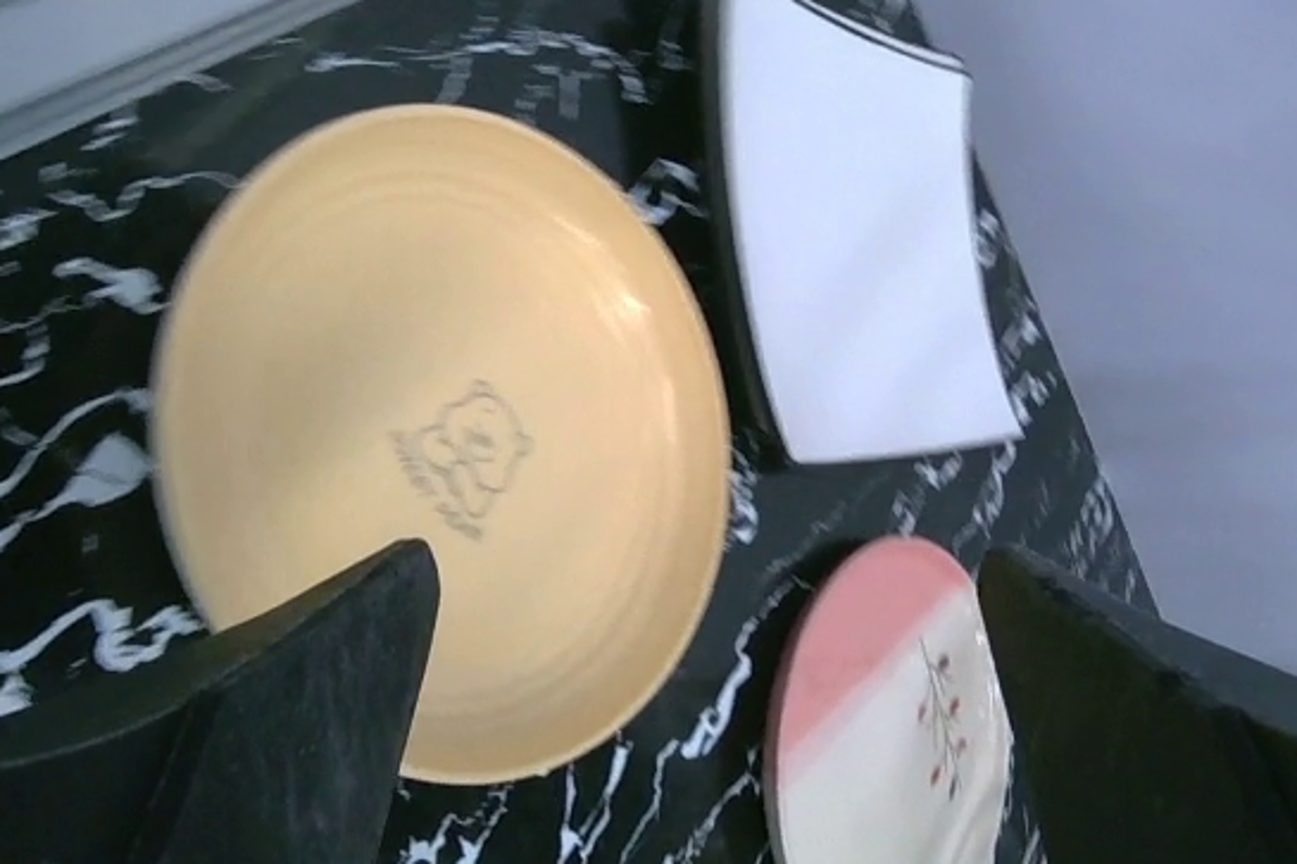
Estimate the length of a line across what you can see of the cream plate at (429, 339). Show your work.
True size ~ 19.6 cm
Opposite edges: (201, 241), (696, 620)
Size in the image = sqrt((696 - 201)**2 + (620 - 241)**2) = 623 px
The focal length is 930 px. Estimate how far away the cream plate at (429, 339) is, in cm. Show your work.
Depth = focal length * true size / size in the image = 930 * 19.6 / 623 = 29.3 cm
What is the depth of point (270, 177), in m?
0.24
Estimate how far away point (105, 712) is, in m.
0.08
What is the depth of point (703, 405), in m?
0.36
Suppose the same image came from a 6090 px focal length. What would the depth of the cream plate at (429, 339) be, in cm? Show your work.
Depth = focal length * true size / size in the image = 6090 * 19.6 / 623 = 191.6 cm
